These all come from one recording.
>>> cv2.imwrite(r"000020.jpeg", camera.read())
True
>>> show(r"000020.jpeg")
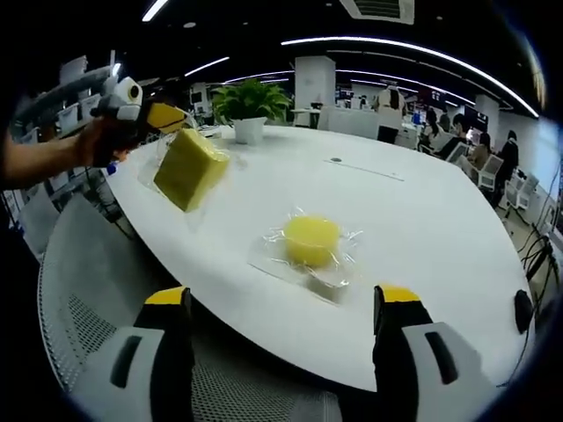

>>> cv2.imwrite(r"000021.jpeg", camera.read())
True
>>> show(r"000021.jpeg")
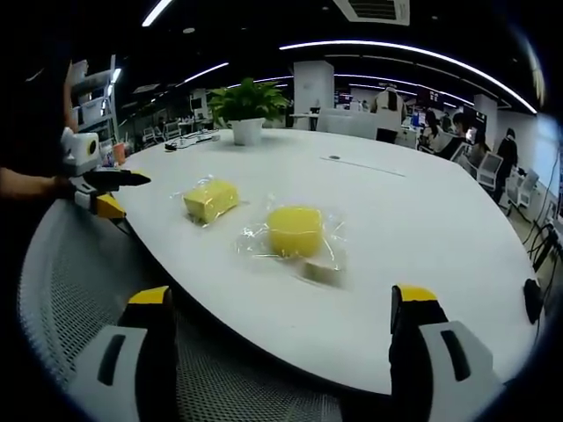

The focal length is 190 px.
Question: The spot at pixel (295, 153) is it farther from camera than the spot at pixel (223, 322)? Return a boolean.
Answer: true

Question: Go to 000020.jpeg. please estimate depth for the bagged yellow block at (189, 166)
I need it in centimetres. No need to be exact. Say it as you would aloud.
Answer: eighteen centimetres

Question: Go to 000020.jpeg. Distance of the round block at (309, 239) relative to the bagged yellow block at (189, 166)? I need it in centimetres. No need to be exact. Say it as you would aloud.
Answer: eighteen centimetres

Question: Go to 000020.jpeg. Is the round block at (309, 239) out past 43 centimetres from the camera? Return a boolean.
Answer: false

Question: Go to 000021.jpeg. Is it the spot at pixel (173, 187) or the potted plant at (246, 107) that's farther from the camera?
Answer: the potted plant at (246, 107)

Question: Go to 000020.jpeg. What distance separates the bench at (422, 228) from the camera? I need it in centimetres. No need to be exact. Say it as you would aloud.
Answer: thirty centimetres

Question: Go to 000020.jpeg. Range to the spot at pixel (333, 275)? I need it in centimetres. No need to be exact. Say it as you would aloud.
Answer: twenty-four centimetres

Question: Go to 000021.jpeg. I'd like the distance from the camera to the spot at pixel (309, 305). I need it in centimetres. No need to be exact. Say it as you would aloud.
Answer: eighteen centimetres

